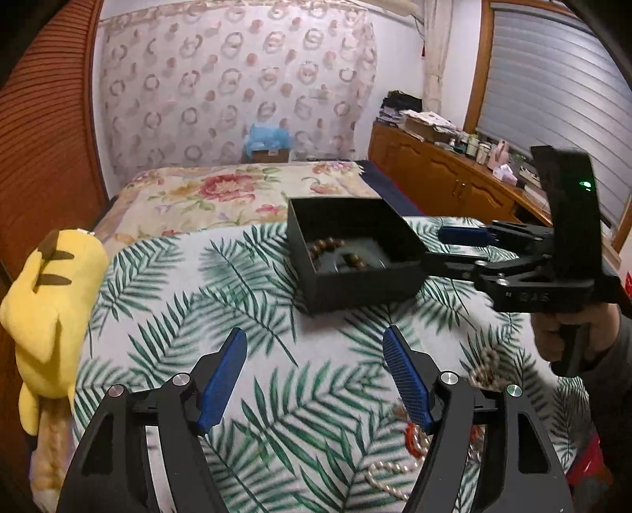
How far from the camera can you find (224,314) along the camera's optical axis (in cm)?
21.4

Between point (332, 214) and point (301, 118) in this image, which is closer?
point (332, 214)

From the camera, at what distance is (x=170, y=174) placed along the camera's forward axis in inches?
41.39

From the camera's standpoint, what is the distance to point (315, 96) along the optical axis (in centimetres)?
165.1

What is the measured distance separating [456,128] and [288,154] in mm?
1348

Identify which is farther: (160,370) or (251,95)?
(251,95)

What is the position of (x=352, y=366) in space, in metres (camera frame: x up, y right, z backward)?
(-0.082, 0.031, -0.192)

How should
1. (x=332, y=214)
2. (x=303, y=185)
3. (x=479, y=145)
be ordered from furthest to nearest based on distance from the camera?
(x=479, y=145) > (x=303, y=185) > (x=332, y=214)

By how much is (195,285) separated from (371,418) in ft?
0.688

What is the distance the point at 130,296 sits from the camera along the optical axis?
0.209 metres

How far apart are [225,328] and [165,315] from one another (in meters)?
0.067

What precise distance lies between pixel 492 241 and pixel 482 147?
1705 mm

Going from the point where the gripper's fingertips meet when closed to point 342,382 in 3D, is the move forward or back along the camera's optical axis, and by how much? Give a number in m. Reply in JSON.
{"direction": "forward", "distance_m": 0.050}

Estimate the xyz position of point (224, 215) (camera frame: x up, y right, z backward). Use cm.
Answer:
(19.9, -34.0, -84.6)

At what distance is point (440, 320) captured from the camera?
0.237 metres

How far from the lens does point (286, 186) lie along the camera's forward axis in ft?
3.590

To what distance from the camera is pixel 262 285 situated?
247 millimetres

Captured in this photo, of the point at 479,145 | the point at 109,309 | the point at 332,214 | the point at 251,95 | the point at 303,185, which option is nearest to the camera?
the point at 109,309

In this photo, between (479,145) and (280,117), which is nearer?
(479,145)

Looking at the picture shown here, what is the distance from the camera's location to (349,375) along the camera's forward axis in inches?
7.29

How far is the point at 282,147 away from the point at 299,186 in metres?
0.900

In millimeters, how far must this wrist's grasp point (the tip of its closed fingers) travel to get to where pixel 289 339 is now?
82

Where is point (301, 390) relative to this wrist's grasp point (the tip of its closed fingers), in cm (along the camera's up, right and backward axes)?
(-6.0, -1.0, -4.2)

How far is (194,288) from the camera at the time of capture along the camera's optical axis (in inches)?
9.14

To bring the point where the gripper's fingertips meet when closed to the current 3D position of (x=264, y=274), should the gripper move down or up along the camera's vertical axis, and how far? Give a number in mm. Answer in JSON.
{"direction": "up", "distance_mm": 29}

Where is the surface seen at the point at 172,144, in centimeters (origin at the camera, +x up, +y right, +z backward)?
(100.1, -114.7, -151.7)

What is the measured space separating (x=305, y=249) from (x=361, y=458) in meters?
0.179
